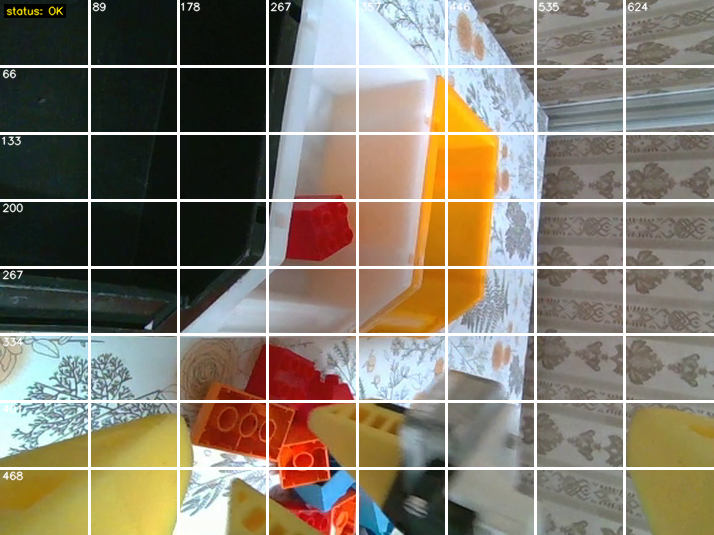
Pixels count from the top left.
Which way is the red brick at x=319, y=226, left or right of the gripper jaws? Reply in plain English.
Easy: left.
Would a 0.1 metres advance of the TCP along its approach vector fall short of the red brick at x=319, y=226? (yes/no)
Yes
